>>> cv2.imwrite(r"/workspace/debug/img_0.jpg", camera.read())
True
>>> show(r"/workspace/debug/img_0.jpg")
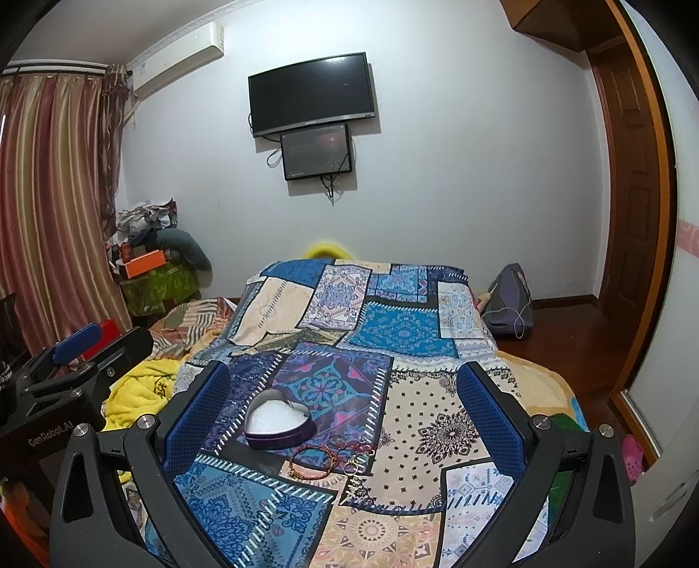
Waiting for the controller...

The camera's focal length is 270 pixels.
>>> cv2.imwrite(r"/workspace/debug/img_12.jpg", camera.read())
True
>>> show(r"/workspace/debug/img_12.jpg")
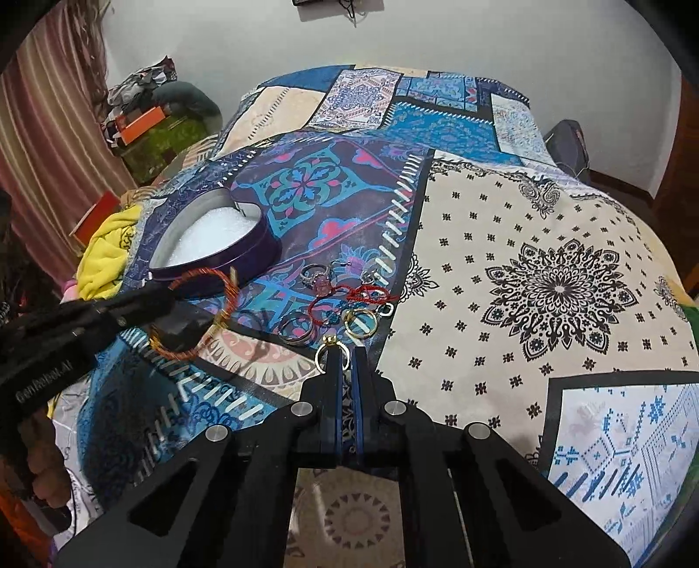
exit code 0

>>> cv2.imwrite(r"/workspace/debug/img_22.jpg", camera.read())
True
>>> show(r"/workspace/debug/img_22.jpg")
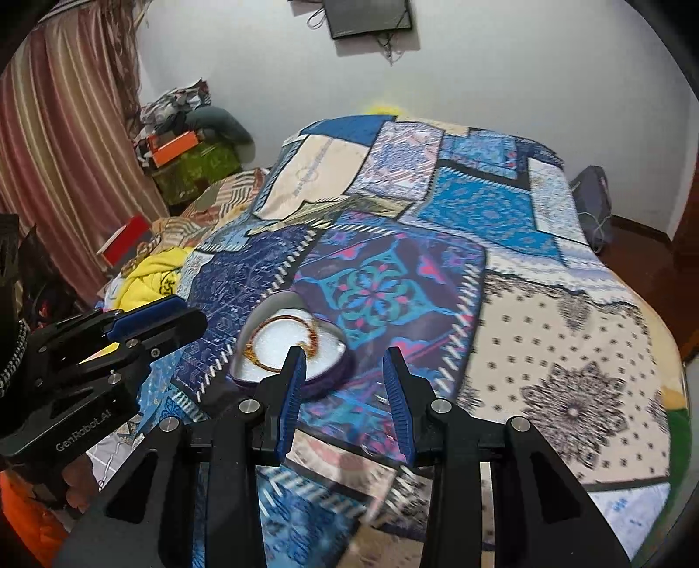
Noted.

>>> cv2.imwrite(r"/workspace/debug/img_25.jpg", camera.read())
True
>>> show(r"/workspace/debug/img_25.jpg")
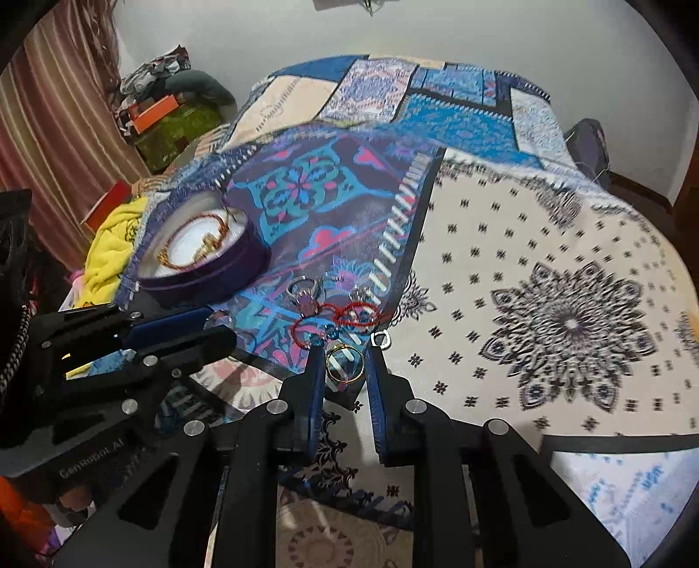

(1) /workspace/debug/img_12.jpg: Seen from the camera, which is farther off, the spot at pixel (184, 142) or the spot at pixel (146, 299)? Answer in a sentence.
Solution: I think the spot at pixel (184, 142).
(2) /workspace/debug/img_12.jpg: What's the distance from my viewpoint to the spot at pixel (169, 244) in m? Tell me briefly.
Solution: 0.19 m, roughly.
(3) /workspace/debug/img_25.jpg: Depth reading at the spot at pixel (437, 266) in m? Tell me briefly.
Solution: Close to 0.16 m.
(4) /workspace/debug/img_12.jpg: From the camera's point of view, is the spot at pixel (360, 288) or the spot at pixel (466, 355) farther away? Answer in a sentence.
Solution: The spot at pixel (360, 288) is the more distant one.
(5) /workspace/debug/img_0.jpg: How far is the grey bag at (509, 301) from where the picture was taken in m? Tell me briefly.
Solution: Around 1.35 m.
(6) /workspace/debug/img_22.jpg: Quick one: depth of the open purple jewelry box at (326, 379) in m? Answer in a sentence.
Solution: The camera is 0.20 m from the open purple jewelry box at (326, 379).
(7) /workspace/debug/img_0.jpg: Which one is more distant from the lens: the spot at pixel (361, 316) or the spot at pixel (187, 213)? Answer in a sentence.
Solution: The spot at pixel (187, 213) is the more distant one.
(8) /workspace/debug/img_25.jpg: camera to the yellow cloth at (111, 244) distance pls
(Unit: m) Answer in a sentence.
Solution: The depth is 0.40 m.
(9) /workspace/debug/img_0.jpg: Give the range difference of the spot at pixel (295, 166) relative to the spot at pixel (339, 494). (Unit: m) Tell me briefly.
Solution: Looks like 1.17 m.
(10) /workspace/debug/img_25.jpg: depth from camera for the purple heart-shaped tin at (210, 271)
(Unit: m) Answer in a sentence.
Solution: I'd estimate 0.16 m.
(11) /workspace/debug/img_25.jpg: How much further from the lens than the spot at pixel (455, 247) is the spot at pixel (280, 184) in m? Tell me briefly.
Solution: Estimated 0.06 m.
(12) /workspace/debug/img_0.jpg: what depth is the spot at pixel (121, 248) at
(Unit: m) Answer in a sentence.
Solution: Its depth is about 1.38 m.
